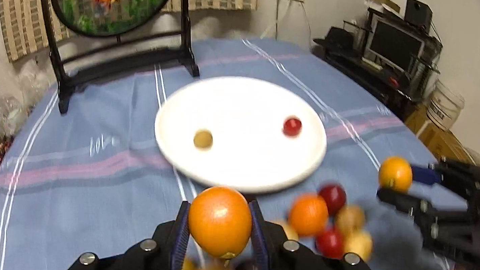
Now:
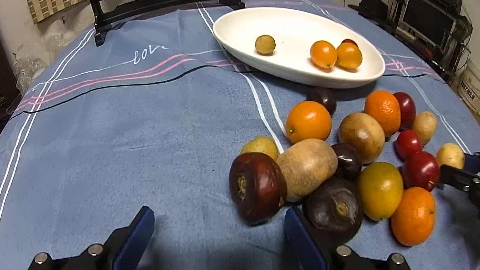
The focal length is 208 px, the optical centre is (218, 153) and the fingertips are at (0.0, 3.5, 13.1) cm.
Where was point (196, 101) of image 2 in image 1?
[138, 209]
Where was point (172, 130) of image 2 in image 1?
[119, 237]
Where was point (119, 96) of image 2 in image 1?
[78, 194]
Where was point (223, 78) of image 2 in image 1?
[160, 185]
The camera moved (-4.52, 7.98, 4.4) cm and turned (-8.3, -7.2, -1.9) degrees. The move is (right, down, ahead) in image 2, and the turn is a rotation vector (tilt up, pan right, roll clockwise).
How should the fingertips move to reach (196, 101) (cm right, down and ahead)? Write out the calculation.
Match in image 1: (138, 209)
Lens distortion: too large to triangulate
Estimated depth: about 19.8 cm
Right of the camera = (x - centre x) * depth / focal length = (196 - 218) * 19.8 / 208 = -2.1 cm
Down from the camera = (y - centre y) * depth / focal length = (101 - 153) * 19.8 / 208 = -5.0 cm
From the fingertips = (right, down, depth) - fingertips = (-2.1, -5.0, 19.8) - (0.0, 3.5, 13.1) = (-2.1, -8.5, 6.7) cm
Between the fingers? no
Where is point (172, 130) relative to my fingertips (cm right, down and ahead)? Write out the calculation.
Match in image 1: (119, 237)
Lens distortion: too large to triangulate
Estimated depth: about 17.7 cm
Right of the camera = (x - centre x) * depth / focal length = (172 - 218) * 17.7 / 208 = -3.9 cm
Down from the camera = (y - centre y) * depth / focal length = (130 - 153) * 17.7 / 208 = -2.0 cm
From the fingertips = (right, down, depth) - fingertips = (-3.9, -2.0, 17.7) - (0.0, 3.5, 13.1) = (-3.9, -5.5, 4.6) cm
Between the fingers? no
